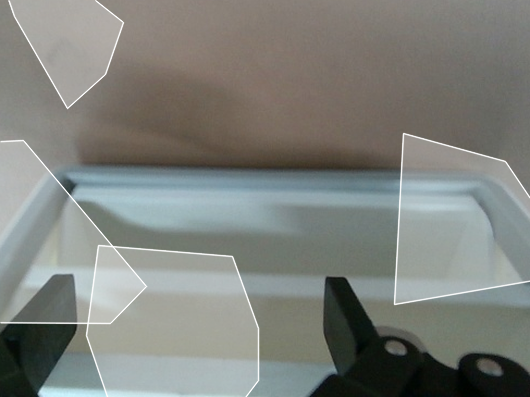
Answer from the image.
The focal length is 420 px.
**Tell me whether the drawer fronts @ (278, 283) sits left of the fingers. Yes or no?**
No.

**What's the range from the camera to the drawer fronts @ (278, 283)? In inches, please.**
8 inches.

